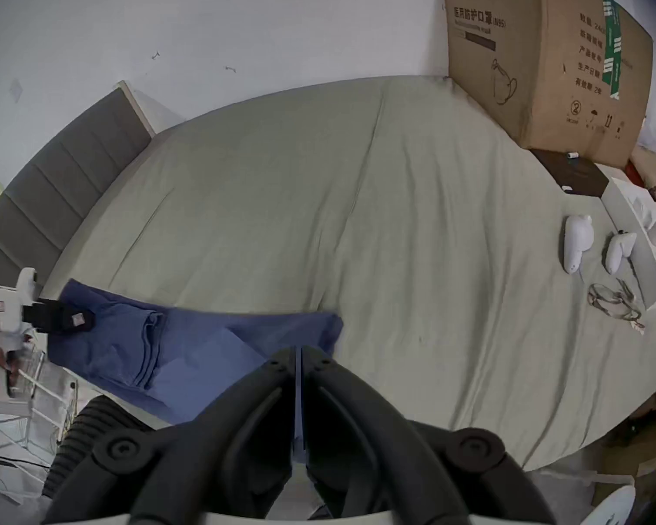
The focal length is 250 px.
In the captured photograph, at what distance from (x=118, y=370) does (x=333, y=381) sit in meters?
0.410

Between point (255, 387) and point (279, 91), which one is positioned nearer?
point (255, 387)

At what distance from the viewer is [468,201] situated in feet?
1.230

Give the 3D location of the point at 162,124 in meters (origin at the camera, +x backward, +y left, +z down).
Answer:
(-0.983, 0.872, -0.746)

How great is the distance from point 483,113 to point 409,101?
23.3 centimetres

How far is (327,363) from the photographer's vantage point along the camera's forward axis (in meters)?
0.096

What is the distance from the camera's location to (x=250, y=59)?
767 mm

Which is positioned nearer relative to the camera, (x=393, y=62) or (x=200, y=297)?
(x=200, y=297)

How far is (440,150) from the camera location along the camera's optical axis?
46.4 centimetres

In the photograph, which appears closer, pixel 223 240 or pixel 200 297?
pixel 200 297

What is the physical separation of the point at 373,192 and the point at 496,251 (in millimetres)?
227

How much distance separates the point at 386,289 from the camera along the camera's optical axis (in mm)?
314

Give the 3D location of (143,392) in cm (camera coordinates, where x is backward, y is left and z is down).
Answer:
(-26.0, 26.0, 19.8)

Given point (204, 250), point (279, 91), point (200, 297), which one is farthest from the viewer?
point (279, 91)

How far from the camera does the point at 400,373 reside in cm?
25.5

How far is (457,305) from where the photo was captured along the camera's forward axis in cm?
28.6

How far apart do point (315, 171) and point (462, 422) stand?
0.480 metres

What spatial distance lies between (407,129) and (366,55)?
55.3 centimetres

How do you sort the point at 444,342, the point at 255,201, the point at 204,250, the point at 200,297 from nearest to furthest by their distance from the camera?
the point at 444,342 → the point at 200,297 → the point at 204,250 → the point at 255,201

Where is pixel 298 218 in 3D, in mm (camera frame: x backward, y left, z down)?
(-410, 49, -75)

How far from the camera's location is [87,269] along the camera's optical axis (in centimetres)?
45.0

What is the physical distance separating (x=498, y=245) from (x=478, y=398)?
0.717 feet

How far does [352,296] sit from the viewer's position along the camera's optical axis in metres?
0.316
